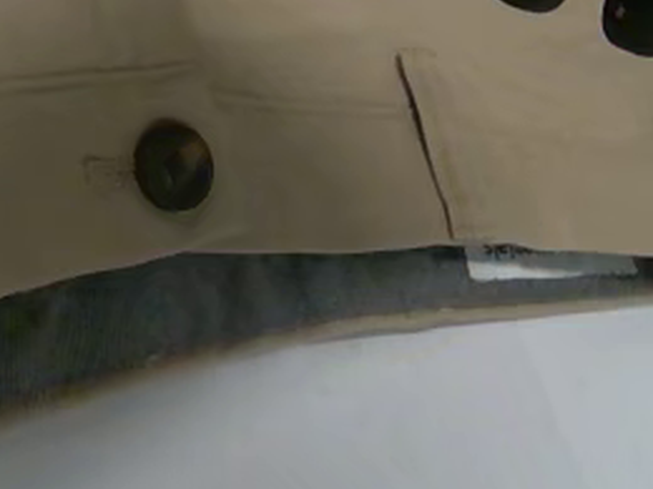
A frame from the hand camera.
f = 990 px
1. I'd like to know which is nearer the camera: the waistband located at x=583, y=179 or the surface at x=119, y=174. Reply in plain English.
Between the surface at x=119, y=174 and the waistband located at x=583, y=179, the nearer to the camera turns out to be the surface at x=119, y=174.
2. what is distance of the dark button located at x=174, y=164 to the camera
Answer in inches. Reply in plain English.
Looking through the camera, the dark button located at x=174, y=164 is about 7.8 inches away.
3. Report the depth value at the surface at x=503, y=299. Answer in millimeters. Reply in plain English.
In camera coordinates, the surface at x=503, y=299 has a depth of 266 millimeters.
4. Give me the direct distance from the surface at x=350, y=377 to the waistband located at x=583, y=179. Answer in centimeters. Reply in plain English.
The distance separating the surface at x=350, y=377 and the waistband located at x=583, y=179 is roughly 10.4 centimeters.
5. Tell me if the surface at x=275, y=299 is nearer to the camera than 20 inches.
yes
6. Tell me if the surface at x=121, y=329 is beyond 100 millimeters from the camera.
yes
